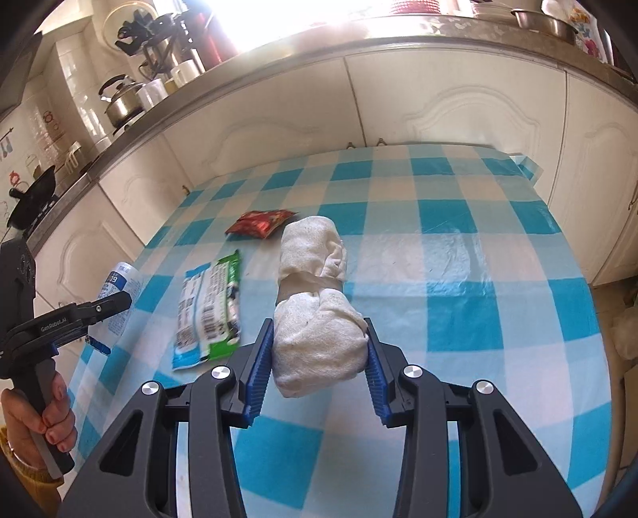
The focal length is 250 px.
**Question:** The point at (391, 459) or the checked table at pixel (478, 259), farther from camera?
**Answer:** the checked table at pixel (478, 259)

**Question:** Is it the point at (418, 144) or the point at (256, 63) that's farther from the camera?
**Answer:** the point at (418, 144)

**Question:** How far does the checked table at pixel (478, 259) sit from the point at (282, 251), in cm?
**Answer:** 15.8 cm

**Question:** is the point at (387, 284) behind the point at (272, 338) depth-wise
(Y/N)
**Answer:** Y

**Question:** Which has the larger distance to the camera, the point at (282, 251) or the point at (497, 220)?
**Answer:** the point at (497, 220)

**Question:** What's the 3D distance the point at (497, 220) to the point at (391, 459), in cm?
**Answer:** 22.5 cm

